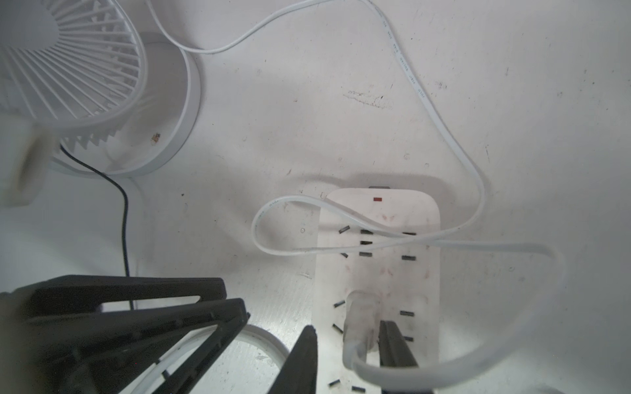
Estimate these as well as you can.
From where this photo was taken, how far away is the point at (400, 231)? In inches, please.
~6.0 inches.

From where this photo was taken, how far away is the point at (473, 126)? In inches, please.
~6.5 inches.

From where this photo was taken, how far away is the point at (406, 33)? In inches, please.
~7.3 inches.

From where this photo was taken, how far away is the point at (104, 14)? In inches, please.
~6.8 inches.

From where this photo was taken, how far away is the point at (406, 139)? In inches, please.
~6.8 inches.

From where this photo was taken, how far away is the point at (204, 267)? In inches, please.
~7.3 inches.

